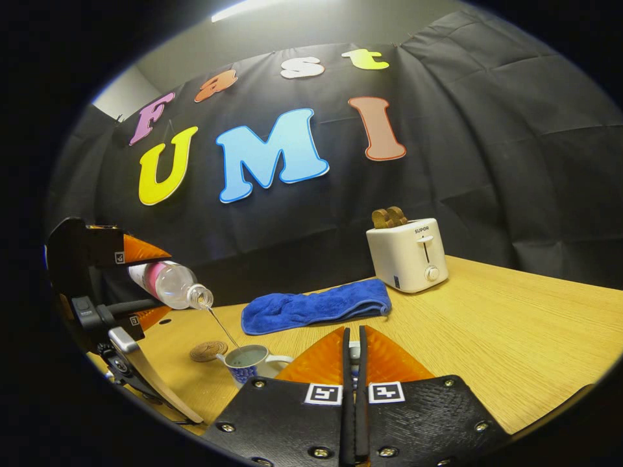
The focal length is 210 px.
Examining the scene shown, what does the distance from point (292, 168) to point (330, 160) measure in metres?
0.133

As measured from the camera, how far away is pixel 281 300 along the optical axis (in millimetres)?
494

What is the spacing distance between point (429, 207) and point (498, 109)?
0.500m

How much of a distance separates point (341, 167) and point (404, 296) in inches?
19.65

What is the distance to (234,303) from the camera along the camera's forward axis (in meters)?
0.673

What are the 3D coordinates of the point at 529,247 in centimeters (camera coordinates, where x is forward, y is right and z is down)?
(34.6, 61.2, 4.1)

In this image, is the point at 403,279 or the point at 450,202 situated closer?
the point at 403,279

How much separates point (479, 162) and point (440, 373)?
27.01 inches

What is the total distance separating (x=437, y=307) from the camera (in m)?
0.295

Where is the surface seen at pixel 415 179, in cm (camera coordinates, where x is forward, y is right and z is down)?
(66.4, 36.8, -22.9)

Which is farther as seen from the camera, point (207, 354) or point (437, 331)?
point (207, 354)

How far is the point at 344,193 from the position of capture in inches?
26.18

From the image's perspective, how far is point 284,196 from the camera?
67.2 cm

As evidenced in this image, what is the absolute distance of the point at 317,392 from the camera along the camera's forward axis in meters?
0.060

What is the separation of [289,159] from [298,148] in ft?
0.186

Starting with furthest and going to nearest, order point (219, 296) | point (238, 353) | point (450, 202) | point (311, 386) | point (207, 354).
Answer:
point (219, 296), point (450, 202), point (207, 354), point (238, 353), point (311, 386)

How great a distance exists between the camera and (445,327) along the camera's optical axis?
22.3 cm

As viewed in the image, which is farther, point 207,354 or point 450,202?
point 450,202

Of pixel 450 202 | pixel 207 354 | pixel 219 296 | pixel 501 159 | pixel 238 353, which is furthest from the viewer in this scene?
pixel 219 296

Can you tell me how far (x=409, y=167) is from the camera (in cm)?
66.7

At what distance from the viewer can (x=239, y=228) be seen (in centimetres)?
67.5

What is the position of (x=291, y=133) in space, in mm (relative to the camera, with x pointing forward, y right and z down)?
(682, -88, -408)

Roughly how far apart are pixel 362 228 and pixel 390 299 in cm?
33.1
